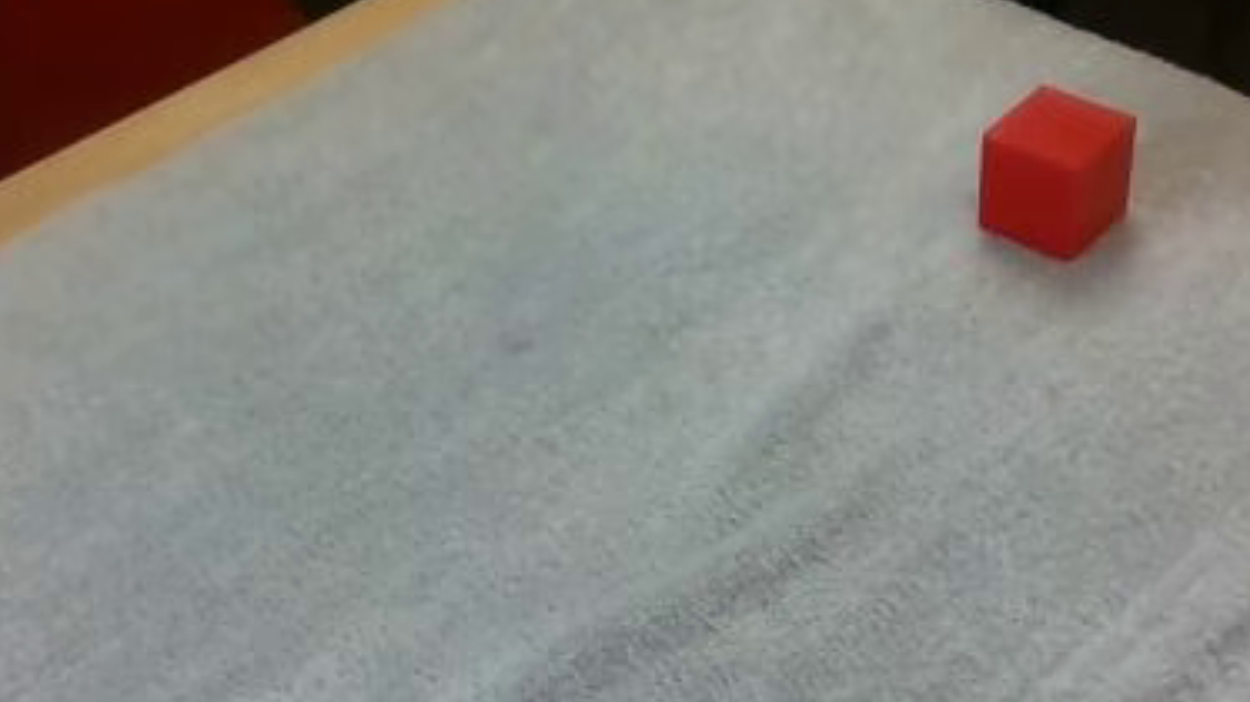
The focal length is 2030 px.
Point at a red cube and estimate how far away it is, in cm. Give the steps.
Position in the image: (1057, 158)
Edge pixels: (1030, 245), (1079, 99)
Span in the image = sqrt((1079 - 1030)^2 + (245 - 99)^2) = 154 px
Actual span: about 4.4 cm
Distance = focal length * actual span / span in the image = 2030 * 4.4 / 154 = 58.0 cm
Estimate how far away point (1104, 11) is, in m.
1.313
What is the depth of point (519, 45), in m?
0.653
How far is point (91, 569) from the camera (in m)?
0.493
